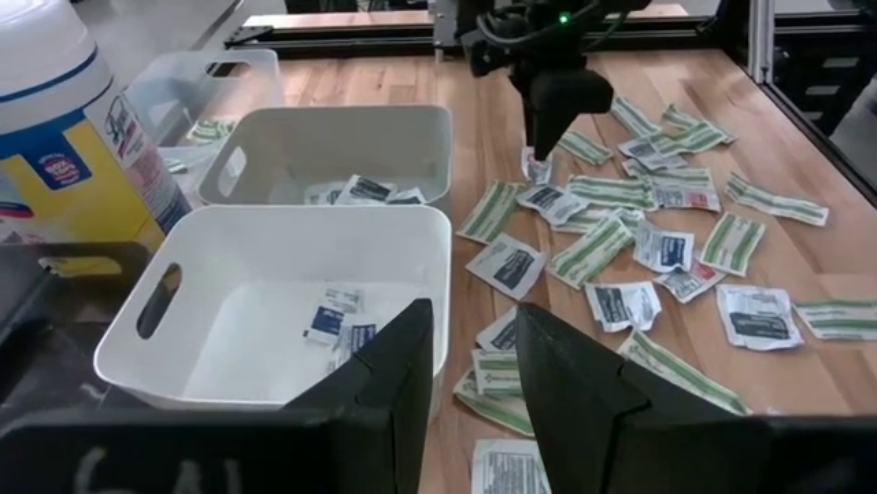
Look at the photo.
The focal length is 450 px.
To reach the strip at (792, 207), what x, y, z offset in mm should be added to the fingertip position? Axes are the camera's: x forward, y right, z down.
299, 317, -59

